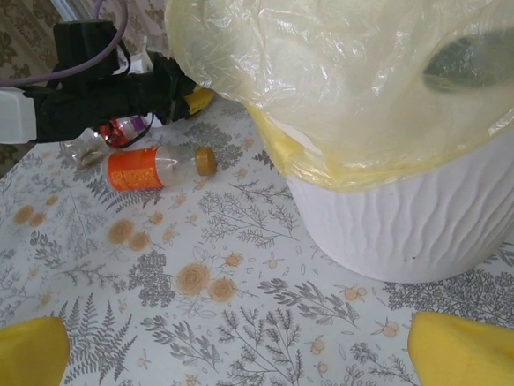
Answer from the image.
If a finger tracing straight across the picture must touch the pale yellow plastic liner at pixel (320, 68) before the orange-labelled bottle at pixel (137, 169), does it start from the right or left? right
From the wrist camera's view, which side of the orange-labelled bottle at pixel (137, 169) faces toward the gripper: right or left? right
